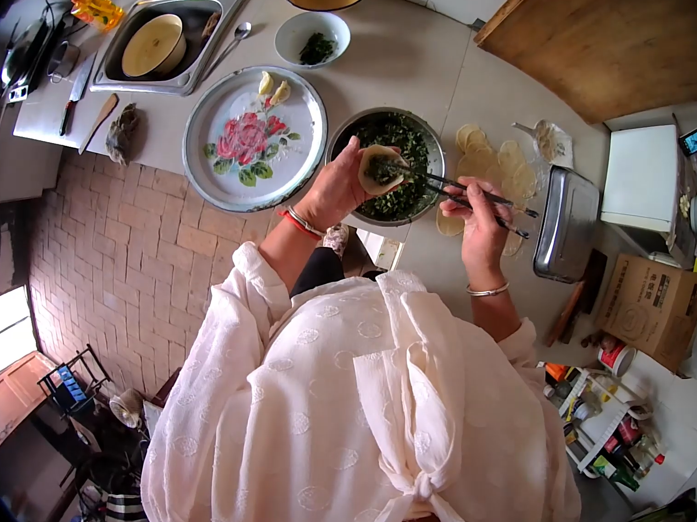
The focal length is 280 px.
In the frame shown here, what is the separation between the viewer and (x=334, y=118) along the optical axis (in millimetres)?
529

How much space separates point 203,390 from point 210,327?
13.6 centimetres

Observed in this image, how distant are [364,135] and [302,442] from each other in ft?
1.60

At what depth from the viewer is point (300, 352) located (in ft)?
0.72

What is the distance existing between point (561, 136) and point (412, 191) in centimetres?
46.2

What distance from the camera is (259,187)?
0.55m

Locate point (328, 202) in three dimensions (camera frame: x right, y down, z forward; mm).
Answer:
(-26, -76, 366)

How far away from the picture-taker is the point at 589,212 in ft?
1.73

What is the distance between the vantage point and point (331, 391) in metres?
0.19

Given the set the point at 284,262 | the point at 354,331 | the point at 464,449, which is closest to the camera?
the point at 464,449

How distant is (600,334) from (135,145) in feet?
4.89

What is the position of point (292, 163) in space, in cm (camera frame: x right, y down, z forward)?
(-11.4, -19.7, 53.9)

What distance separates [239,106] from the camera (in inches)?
20.09

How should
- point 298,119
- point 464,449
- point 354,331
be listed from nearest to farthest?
point 464,449, point 354,331, point 298,119

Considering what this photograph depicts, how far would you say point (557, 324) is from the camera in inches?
24.89

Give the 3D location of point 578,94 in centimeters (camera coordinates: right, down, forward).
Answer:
(61.3, -45.2, 46.6)

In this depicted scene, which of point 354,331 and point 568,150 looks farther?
point 568,150

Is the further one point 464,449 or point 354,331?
point 354,331

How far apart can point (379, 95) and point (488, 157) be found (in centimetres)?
27.9

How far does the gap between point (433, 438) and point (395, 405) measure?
4.0cm

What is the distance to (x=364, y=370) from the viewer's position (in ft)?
0.68

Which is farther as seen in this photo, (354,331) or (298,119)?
(298,119)

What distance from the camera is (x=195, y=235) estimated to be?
1.30 m
